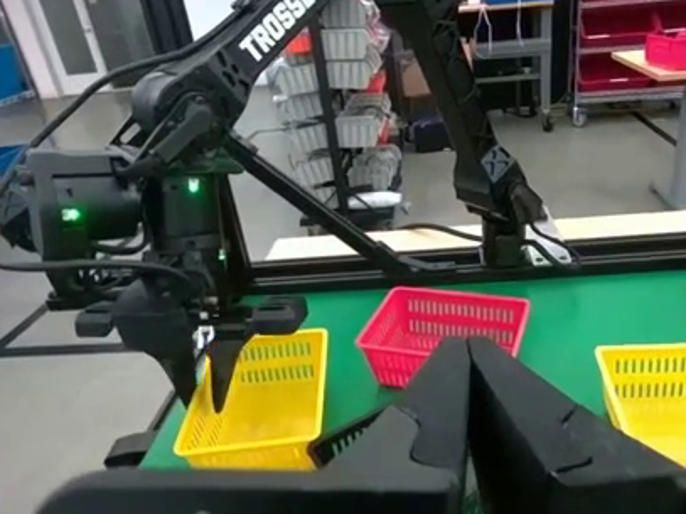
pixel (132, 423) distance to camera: 6.3 feet
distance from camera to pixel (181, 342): 1.4 feet
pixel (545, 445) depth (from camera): 0.2 feet
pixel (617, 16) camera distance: 10.5 feet
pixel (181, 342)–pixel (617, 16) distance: 12.1 feet
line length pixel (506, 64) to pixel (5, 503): 11.7 feet
